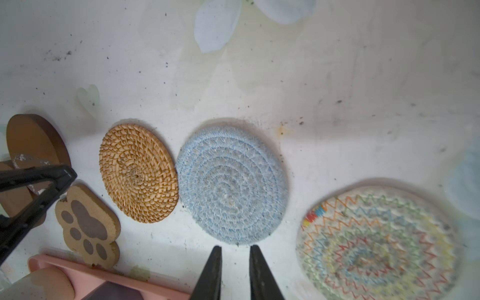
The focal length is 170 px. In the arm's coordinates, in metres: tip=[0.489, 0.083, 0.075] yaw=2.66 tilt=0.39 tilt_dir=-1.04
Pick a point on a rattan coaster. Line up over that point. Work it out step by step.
Rattan coaster: pixel (137, 169)
Going straight down, the gripper lands at: (255, 203)
Error right in the image ≈ -0.130 m
Error up in the image ≈ 0.016 m
Image right, in the arm's axes = (cos(yaw), sin(yaw)) = (cos(2.66), sin(2.66)) = (-0.886, 0.463)
Image up, in the arm's axes = (-sin(yaw), cos(yaw)) = (-0.463, -0.886)
Move = error right × image right + error up × image up = -0.130 × (-0.886, 0.463) + 0.016 × (-0.463, -0.886) = (0.108, -0.074) m
Goal = tip + move = (0.489, 0.083) + (0.108, -0.074) = (0.597, 0.009) m
Distance to move = √(0.108² + (-0.074)²) = 0.131 m
Lined up to begin with (within 0.02 m)? 0.131 ≥ 0.02, so no
